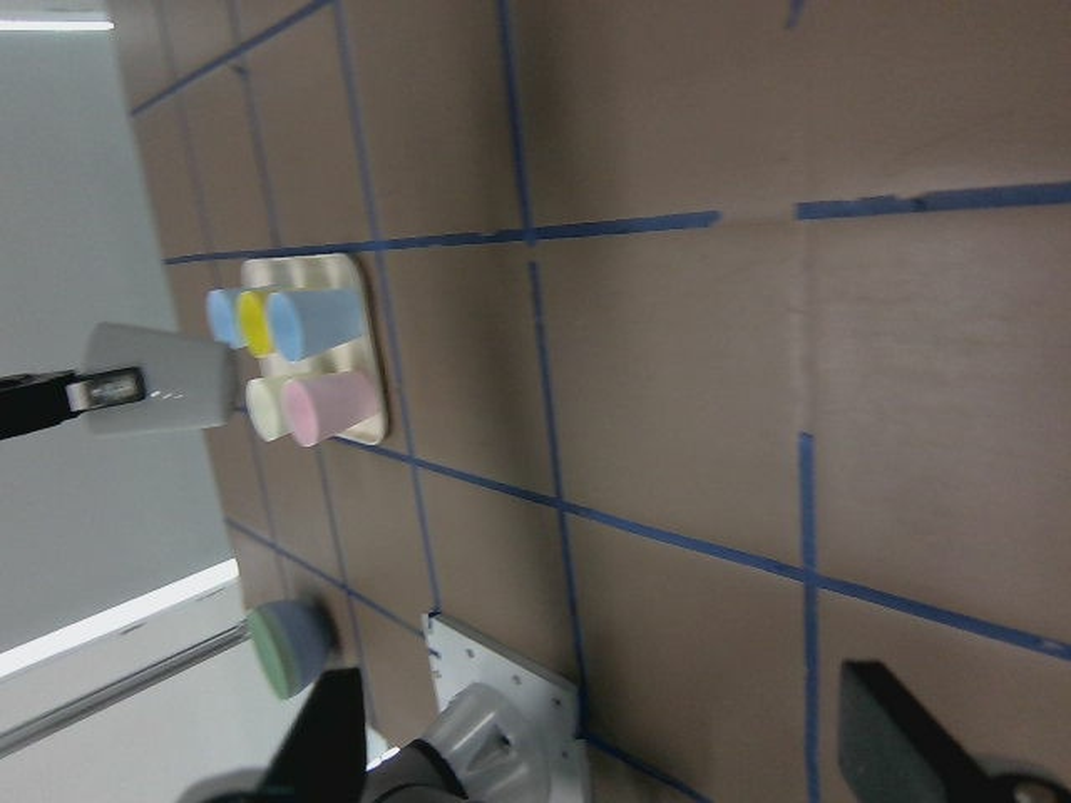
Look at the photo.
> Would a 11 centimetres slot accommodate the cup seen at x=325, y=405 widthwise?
yes
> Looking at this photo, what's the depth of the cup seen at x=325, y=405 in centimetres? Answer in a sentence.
It's about 83.6 centimetres away.
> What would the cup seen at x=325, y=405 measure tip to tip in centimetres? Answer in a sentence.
I'd say 10.2 centimetres.
